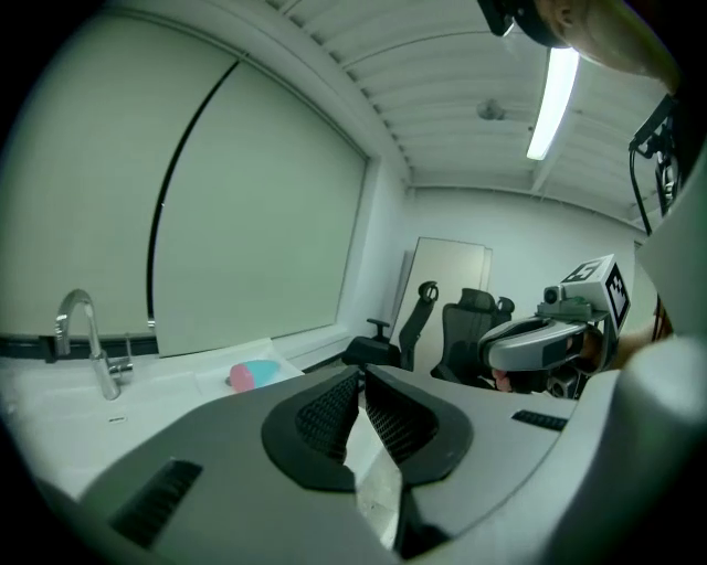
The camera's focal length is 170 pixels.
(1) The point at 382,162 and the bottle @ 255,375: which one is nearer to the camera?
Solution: bottle @ 255,375
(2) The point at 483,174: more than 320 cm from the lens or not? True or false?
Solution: False
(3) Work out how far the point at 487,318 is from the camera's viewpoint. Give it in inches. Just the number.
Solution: 47.5
